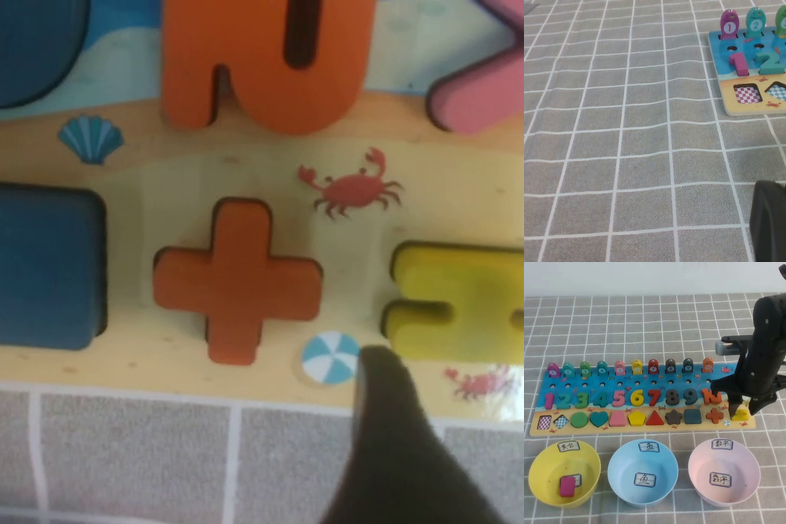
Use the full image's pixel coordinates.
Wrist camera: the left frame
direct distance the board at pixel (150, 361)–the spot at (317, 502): 2.2 inches
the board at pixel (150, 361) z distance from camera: 5.9 inches
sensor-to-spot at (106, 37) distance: 4.9 inches
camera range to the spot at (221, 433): 6.3 inches
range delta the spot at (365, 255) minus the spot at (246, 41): 0.8 inches
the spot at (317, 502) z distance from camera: 6.6 inches
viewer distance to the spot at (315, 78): 4.7 inches
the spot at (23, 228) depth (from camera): 5.1 inches
